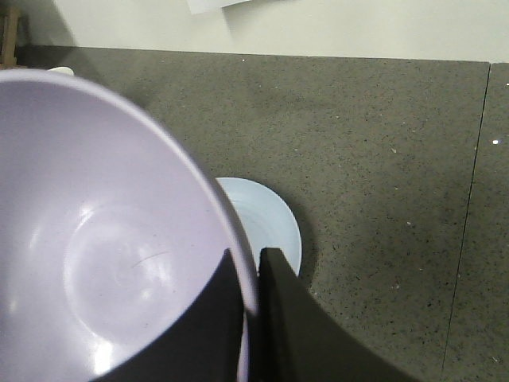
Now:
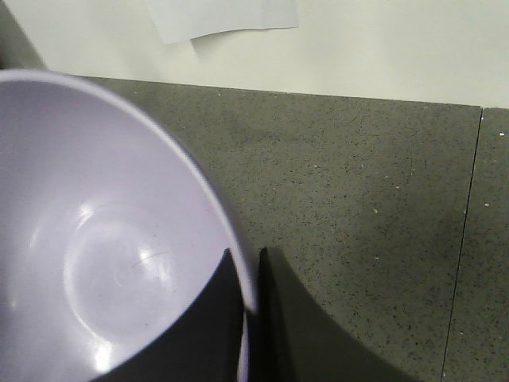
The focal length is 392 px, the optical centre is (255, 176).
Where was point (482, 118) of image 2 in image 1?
[490, 72]
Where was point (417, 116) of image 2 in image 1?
[430, 72]
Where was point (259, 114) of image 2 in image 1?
[282, 76]
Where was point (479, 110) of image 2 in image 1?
[487, 65]
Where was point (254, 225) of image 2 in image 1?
[282, 167]
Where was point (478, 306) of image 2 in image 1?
[487, 222]
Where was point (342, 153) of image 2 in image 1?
[361, 106]
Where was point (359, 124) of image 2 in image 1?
[376, 80]
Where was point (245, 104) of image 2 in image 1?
[268, 68]
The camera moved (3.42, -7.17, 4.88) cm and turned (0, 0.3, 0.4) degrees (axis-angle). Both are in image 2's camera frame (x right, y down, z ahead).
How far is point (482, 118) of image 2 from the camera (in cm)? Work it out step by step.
In image 1: (490, 72)
Lens distortion: small
With the camera's turn undone = (490, 72) rotated by (0, -0.3, -0.4) degrees = (486, 71)
Disparity in y = 71 − 118 = -47 px
Pixels from centre = 71 − 176 = -105 px
Depth = (focal length × move down − pixels from centre × move ahead) / disparity = (392 × (-7.17) − (-105) × 4.88) / (-47) = (-2810.64 − (-512.4)) / (-47) = -2298.24 / (-47) = 48.9 cm
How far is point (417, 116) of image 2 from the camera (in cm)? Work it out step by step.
In image 1: (430, 72)
Lens distortion: small
With the camera's turn undone = (430, 72) rotated by (0, -0.3, -0.4) degrees = (427, 71)
Disparity in y = 71 − 116 = -45 px
Pixels from centre = 71 − 176 = -105 px
Depth = (focal length × move down − pixels from centre × move ahead) / disparity = (392 × (-7.17) − (-105) × 4.88) / (-45) = (-2810.64 − (-512.4)) / (-45) = -2298.24 / (-45) = 51.1 cm
